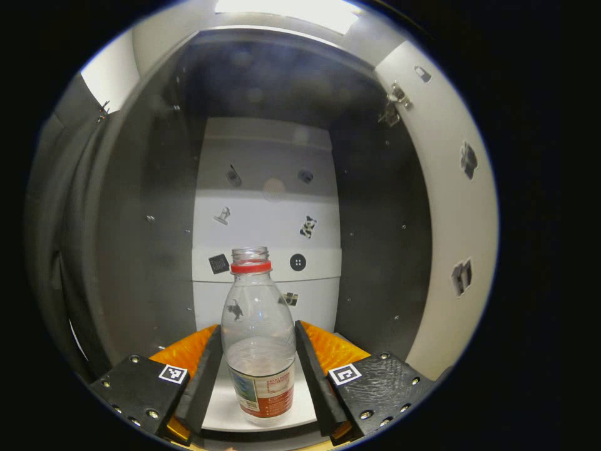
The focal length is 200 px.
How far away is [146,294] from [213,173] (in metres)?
0.352

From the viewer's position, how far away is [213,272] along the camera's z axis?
379 mm

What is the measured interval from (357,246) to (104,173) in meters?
0.439

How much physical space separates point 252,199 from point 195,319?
0.338 metres

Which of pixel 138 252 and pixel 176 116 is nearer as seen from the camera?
pixel 138 252

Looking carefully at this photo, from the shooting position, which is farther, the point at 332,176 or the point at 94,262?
the point at 332,176

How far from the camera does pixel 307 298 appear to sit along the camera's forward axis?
0.452 meters

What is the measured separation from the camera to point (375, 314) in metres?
0.332

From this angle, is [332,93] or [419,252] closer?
[419,252]

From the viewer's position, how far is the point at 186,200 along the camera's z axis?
323 millimetres

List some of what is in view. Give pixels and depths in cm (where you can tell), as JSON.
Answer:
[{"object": "open cabinet", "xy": [141, 207], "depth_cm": 14.3}, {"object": "white back panel", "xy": [267, 213], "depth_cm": 45.0}, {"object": "label", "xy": [265, 391]}, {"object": "pale cabinet floor", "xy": [220, 410]}, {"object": "hinge", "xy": [393, 99]}, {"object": "opened door", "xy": [451, 207]}]

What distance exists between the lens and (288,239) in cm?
45.7

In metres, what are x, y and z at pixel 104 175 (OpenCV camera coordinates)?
(-0.126, -0.040, 0.079)

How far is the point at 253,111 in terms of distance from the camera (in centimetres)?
41.7

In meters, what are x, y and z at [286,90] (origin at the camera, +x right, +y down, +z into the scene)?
(-0.010, -0.323, 0.330)

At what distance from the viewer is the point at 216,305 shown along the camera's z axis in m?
0.370

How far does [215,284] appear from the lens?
377 millimetres

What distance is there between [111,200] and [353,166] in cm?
46.1
